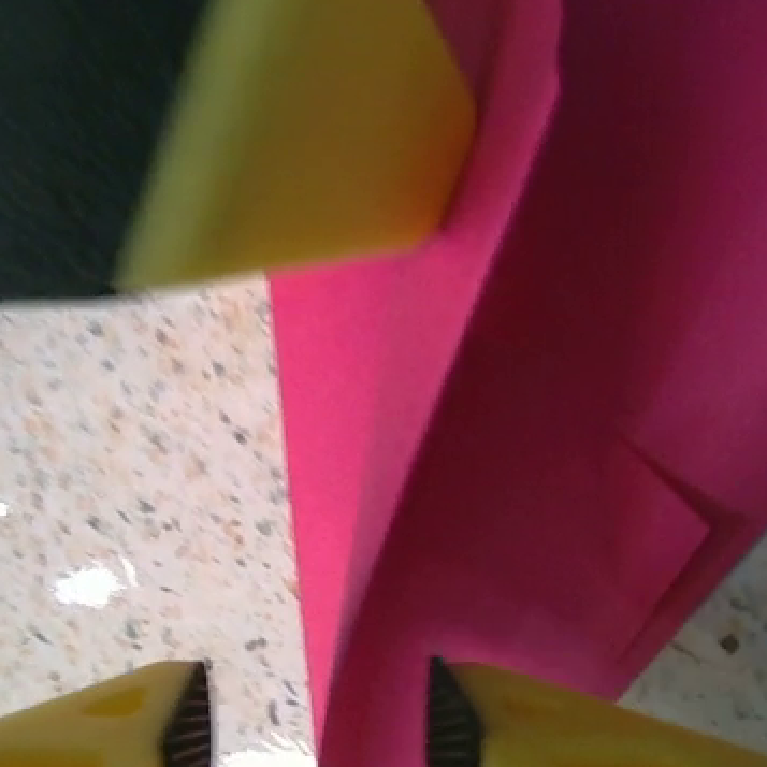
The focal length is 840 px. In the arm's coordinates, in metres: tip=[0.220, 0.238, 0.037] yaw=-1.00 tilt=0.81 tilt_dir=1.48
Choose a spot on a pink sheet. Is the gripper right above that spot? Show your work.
Pink sheet: pixel (555, 413)
Where the gripper would land: (455, 642)
Error right in the picture: about 0.015 m
Error up in the picture: about 0.031 m
Picture right, in the arm's axes = (cos(yaw), sin(yaw)) = (cos(-1.00), sin(-1.00)) = (0.540, -0.841)
Picture up, in the arm's axes = (-sin(yaw), cos(yaw)) = (0.841, 0.540)
Move = error right * picture right + error up * picture up = 0.015 * (0.540, -0.841) + 0.031 * (0.841, 0.540) = (0.034, 0.004) m
Target = tip + move = (0.220, 0.238) + (0.034, 0.004) = (0.254, 0.242) m
Distance to move = sqrt(0.034^2 + 0.004^2) = 0.034 m
Lined up (within 0.02 m)? 0.034 >= 0.02, so no
